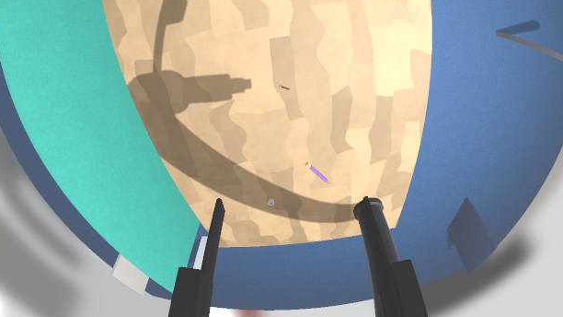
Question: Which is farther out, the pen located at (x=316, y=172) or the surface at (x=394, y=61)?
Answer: the pen located at (x=316, y=172)

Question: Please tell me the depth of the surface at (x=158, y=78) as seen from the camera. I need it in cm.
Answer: 36.0 cm

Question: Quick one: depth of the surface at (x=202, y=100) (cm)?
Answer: 39.2 cm

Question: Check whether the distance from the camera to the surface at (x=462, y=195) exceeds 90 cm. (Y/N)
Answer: Y

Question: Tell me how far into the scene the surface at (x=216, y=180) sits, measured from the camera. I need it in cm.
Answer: 51.8 cm

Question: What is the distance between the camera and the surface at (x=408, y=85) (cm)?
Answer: 36.1 cm

